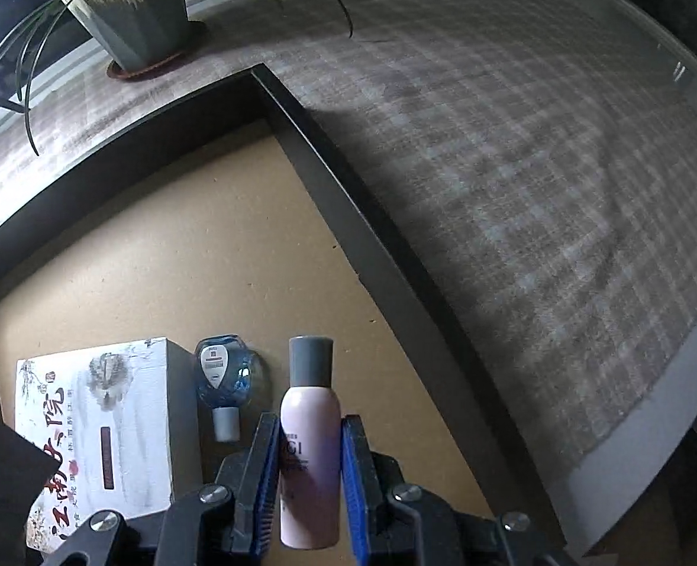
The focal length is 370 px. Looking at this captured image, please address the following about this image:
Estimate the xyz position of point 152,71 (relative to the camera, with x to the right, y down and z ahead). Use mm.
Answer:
(-209, -250, 319)

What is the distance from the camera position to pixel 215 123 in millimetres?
243

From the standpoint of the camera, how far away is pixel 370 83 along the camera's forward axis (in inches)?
11.33

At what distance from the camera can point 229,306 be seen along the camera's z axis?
201 mm

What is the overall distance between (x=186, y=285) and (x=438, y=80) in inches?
10.96

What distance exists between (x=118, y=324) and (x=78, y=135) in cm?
24.9

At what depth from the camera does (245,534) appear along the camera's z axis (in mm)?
62

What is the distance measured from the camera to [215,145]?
254 millimetres

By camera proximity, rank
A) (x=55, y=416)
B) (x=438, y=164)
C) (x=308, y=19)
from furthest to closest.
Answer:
(x=308, y=19), (x=438, y=164), (x=55, y=416)

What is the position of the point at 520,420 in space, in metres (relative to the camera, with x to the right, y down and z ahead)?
(0.097, 0.072, 0.175)

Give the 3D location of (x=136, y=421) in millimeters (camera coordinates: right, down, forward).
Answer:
(-97, 62, 138)

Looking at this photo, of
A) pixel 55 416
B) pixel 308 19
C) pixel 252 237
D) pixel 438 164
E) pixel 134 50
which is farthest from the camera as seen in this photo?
pixel 308 19

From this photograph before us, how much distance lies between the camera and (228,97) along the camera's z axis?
0.763ft

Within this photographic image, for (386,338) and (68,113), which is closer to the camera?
(386,338)

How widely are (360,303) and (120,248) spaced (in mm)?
170

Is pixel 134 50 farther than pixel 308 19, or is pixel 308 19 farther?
pixel 308 19

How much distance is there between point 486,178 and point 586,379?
151 millimetres

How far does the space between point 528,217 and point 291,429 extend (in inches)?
8.35

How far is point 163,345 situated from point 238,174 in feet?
0.45

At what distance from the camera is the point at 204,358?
16.6cm

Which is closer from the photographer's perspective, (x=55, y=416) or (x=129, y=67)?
(x=55, y=416)

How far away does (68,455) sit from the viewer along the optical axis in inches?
5.01

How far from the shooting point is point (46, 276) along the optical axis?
212 millimetres
